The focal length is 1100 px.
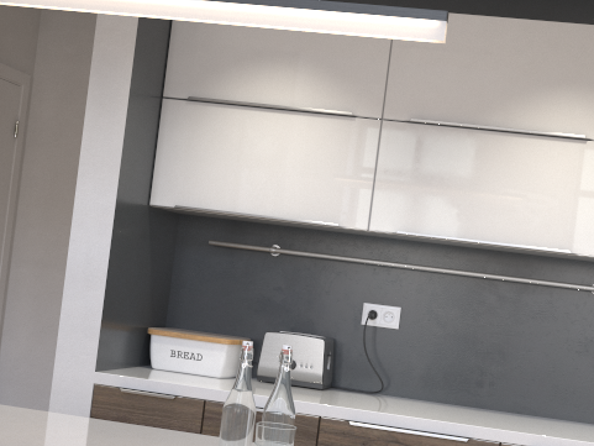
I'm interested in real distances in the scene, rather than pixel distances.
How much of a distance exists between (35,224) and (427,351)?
261 centimetres

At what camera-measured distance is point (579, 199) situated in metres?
3.71

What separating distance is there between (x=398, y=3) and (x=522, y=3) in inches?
18.8

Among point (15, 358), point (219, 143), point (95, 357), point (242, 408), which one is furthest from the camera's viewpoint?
point (15, 358)

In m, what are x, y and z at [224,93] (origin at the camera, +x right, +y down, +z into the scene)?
(-0.26, -0.47, 4.07)

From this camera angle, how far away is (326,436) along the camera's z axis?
3.58 m

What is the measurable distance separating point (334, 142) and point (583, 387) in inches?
50.7

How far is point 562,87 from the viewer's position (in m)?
3.76

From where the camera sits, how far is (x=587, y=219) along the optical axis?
12.1 ft

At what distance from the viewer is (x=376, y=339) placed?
4.17 meters

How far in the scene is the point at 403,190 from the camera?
3.87 metres

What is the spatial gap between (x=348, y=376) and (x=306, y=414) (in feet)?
1.95

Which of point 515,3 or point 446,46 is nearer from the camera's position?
point 446,46

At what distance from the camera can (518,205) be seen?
12.3 ft

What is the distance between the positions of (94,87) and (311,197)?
83 centimetres

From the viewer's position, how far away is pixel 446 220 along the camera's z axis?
3821 mm

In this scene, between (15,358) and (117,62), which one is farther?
(15,358)

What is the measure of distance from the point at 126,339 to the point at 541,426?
1.52 metres

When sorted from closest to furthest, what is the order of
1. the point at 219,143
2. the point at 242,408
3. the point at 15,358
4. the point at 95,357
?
1. the point at 242,408
2. the point at 95,357
3. the point at 219,143
4. the point at 15,358

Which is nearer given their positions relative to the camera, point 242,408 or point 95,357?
point 242,408

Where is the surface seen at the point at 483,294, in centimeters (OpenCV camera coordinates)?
(70, 27, 408)

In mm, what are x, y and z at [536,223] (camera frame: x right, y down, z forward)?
(828, -2, 3741)

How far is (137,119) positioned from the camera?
3941mm
